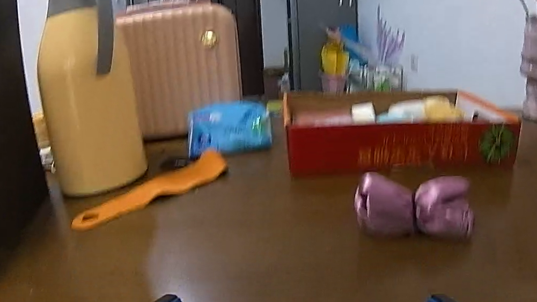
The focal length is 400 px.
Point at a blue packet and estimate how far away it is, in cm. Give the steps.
Pixel: (234, 126)
Edge pixels: (189, 133), (269, 122)
Apparent size = √((269 - 189)² + (133 - 122)²) = 81 px
Actual size ≈ 12.7 cm
Distance from the camera = focal length × actual size / apparent size = 400 × 12.7 / 81 = 62.7 cm
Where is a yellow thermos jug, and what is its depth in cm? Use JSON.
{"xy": [85, 71], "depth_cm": 42.6}
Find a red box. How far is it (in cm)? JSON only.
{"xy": [490, 138], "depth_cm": 49.9}
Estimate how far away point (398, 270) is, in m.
0.324
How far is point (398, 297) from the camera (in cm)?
29.0
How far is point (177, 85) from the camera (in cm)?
65.6
